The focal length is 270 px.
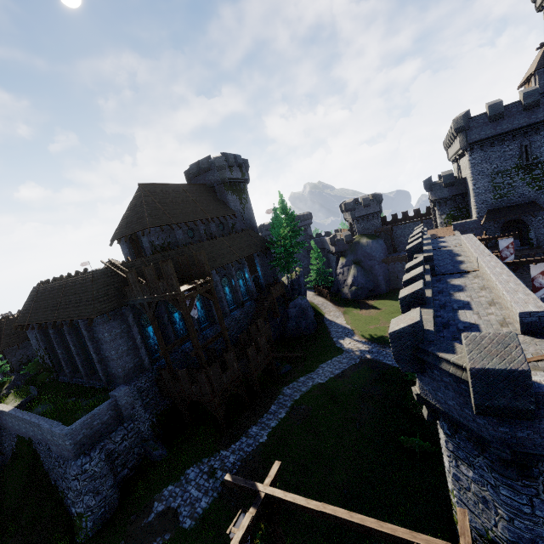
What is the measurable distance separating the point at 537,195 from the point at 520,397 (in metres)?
36.5

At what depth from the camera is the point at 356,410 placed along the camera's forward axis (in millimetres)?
22734

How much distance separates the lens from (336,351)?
33562 millimetres

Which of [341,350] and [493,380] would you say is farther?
[341,350]

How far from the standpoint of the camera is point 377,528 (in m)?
7.80

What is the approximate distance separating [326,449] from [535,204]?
36219 mm

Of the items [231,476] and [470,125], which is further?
[470,125]

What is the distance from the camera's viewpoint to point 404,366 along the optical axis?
1119cm

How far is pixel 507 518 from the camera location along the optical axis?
9.75m

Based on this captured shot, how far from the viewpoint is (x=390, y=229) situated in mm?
50688

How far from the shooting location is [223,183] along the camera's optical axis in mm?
40031

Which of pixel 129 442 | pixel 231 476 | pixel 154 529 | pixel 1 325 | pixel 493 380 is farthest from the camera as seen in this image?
pixel 1 325

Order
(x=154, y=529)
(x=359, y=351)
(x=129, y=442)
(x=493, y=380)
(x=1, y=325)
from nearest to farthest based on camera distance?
(x=493, y=380) → (x=154, y=529) → (x=129, y=442) → (x=359, y=351) → (x=1, y=325)

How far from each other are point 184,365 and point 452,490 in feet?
68.8

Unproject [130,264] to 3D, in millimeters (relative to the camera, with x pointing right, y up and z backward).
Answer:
(-12634, 645, -24281)

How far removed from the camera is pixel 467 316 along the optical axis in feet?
45.3

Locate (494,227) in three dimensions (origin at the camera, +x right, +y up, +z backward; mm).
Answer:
(28167, 5655, -34469)

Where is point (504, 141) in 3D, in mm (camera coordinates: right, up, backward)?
(27230, 15283, -31859)

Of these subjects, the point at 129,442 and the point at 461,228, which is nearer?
the point at 129,442

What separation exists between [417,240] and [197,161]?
32.5 meters

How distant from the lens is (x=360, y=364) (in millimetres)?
29453

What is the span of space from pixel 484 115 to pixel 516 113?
297 cm

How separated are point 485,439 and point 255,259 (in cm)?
3179
